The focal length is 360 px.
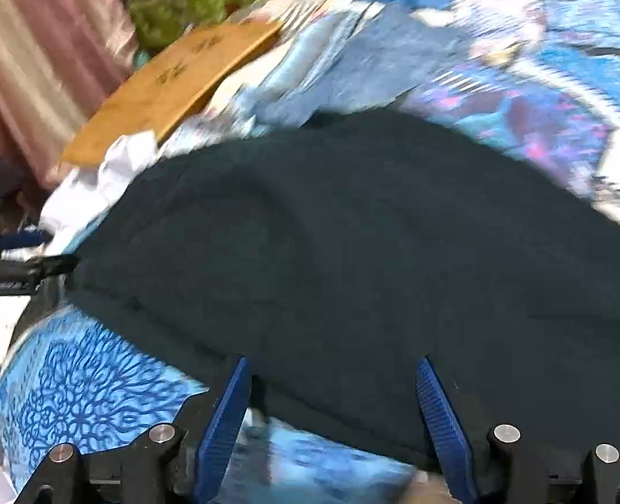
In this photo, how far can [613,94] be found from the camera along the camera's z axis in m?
0.25

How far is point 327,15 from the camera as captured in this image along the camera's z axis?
0.56 metres

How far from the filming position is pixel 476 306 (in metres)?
0.14

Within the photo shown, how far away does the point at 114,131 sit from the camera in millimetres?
588

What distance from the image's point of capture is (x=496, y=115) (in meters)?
0.26

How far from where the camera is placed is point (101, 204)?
0.60 meters

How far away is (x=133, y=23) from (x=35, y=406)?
190.6cm

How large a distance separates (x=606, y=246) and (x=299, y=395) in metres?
0.18

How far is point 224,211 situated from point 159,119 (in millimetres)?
455

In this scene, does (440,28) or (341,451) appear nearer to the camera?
(341,451)

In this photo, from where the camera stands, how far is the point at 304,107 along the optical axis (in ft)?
1.42

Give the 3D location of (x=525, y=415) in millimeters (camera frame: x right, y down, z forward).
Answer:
(79, 59, 104)

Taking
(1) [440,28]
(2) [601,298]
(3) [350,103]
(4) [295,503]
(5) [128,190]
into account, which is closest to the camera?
(4) [295,503]

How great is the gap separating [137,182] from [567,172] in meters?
0.43

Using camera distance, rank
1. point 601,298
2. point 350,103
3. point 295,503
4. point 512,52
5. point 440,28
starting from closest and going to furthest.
point 295,503
point 601,298
point 512,52
point 350,103
point 440,28

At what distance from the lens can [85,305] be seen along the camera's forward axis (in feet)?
0.64

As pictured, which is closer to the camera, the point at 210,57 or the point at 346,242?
the point at 346,242

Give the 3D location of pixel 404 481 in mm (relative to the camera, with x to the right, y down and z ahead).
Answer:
(32, 78, 102)

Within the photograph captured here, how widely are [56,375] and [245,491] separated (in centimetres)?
13.0

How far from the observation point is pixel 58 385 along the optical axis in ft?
0.49

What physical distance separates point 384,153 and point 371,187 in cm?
3.6

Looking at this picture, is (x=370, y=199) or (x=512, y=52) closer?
(x=370, y=199)

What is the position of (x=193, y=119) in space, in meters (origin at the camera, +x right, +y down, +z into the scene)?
(-0.157, -0.179, 0.443)
